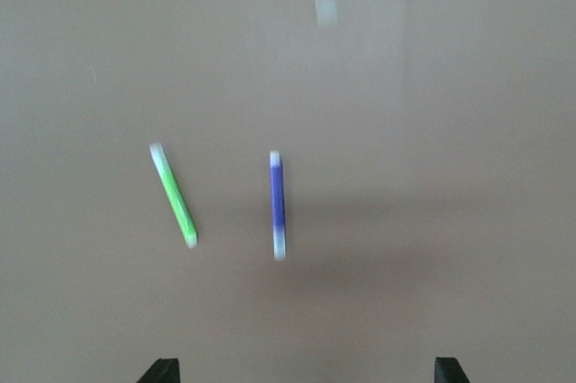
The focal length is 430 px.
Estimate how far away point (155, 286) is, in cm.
60.8
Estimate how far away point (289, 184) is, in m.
0.560
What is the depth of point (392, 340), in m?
0.613
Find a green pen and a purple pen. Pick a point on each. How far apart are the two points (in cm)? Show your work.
Green pen: at (165, 172), depth: about 55.7 cm
Purple pen: at (276, 164), depth: about 55.2 cm
Gap in the image plane: about 14.5 cm
Depth gap = 55.7 - 55.2 = 0.5 cm
Straight-line distance = sqrt(gap in the image plane^2 + depth gap^2) = sqrt(14.5^2 + 0.5^2) = 14.5 cm
